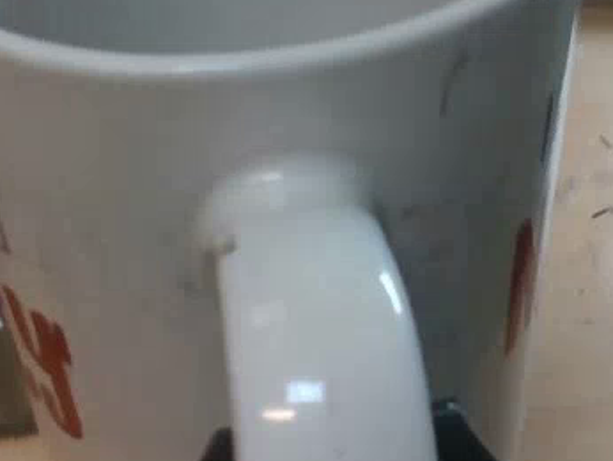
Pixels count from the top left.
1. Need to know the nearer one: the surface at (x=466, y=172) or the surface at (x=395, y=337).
the surface at (x=395, y=337)
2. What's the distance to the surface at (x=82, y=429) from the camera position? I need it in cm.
14.7 centimetres
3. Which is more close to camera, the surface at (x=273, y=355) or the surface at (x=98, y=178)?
the surface at (x=273, y=355)
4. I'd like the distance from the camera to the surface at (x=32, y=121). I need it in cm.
10.8 centimetres
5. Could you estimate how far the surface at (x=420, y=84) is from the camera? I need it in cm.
11.1 centimetres
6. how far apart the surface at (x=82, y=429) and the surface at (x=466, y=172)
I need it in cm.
6.3 centimetres
